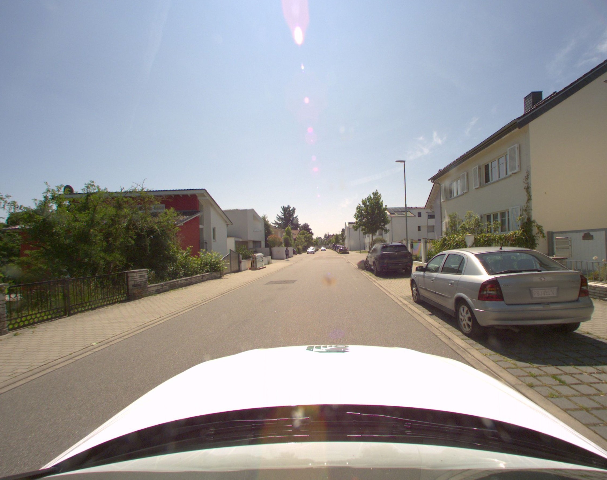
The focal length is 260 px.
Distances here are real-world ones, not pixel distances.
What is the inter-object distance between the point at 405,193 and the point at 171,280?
1695cm

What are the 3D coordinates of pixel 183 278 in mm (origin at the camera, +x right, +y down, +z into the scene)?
(-5236, 1702, 11870)

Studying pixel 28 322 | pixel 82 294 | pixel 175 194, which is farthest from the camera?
pixel 175 194

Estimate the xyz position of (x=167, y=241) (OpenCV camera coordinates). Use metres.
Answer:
(-5.79, 0.07, 11.71)

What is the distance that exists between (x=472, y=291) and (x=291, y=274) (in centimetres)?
1274

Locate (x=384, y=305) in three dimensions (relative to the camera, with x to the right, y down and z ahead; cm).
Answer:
(216, 170, 666)

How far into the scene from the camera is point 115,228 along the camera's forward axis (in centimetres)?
1133

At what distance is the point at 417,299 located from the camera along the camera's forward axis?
21.4ft

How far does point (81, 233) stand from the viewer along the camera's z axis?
388 inches

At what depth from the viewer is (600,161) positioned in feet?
34.9

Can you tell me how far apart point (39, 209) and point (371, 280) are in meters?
12.7

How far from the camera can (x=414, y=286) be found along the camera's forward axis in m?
6.72

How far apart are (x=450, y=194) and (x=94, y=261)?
69.7ft

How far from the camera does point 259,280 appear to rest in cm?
1378

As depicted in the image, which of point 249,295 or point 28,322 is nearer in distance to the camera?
point 28,322

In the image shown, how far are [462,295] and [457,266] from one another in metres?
0.64

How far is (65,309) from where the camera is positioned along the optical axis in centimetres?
688

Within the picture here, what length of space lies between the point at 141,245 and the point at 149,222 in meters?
1.24

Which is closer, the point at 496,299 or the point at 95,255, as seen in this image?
the point at 496,299

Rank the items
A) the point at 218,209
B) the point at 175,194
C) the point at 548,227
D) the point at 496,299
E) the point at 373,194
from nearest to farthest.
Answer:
the point at 496,299, the point at 548,227, the point at 373,194, the point at 175,194, the point at 218,209

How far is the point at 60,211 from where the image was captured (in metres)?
10.1

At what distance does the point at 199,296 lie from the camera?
938 centimetres
